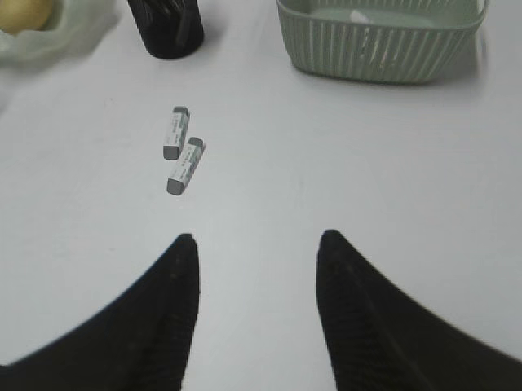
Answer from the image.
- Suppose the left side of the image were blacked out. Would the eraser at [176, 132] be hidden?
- yes
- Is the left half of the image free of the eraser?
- no
